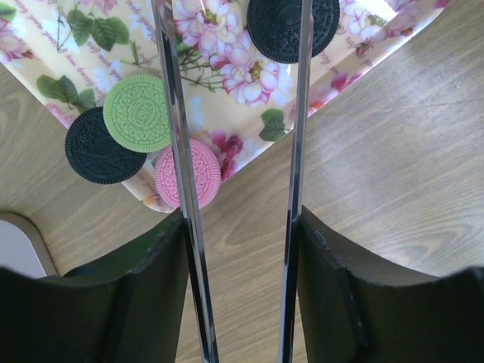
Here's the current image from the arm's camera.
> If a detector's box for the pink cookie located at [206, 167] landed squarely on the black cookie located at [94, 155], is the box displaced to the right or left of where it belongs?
left
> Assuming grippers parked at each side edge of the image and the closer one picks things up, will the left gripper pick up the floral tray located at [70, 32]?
yes
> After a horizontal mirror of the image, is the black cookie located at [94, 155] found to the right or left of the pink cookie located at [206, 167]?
right
